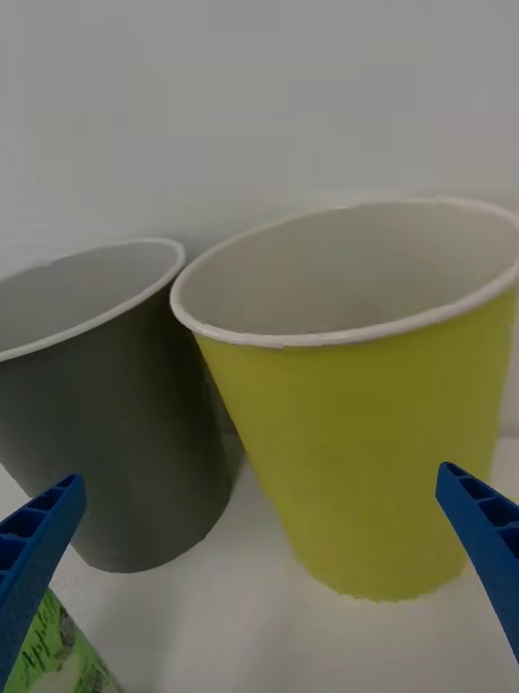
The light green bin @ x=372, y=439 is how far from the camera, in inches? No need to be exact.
9 inches or so.
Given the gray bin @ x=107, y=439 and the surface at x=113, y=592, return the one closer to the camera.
Going with the gray bin @ x=107, y=439.
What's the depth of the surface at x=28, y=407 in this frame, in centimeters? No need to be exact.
Approximately 29 centimeters.
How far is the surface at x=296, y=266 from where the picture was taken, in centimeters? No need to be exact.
The depth is 38 centimeters.
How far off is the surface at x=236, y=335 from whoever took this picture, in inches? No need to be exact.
Somewhere near 9 inches.
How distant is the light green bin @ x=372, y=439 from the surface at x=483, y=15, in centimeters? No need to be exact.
Roughly 26 centimeters in a straight line.
